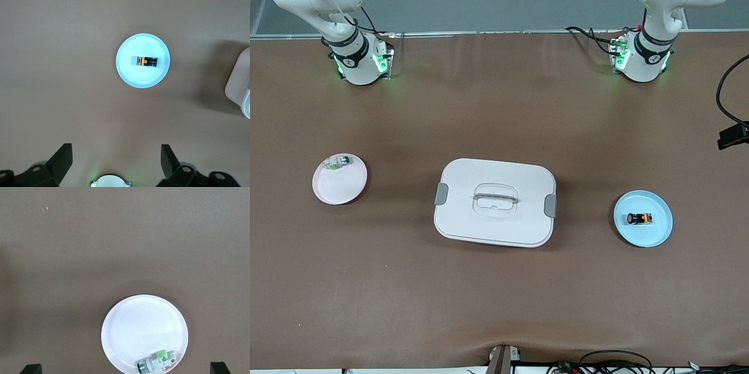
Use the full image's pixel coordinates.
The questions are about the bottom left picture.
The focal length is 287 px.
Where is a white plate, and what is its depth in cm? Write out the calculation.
Location: (136, 326)
Edge pixels: (101, 336), (188, 336)
Size in pixels = 188 − 101 = 87 px
Real size ≈ 18.5 cm
Distance = focal length × real size ÷ size in pixels = 287 × 18.5 ÷ 87 = 61.0 cm
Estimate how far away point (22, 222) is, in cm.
59.7
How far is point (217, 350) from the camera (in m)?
0.620
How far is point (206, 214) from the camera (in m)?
0.589
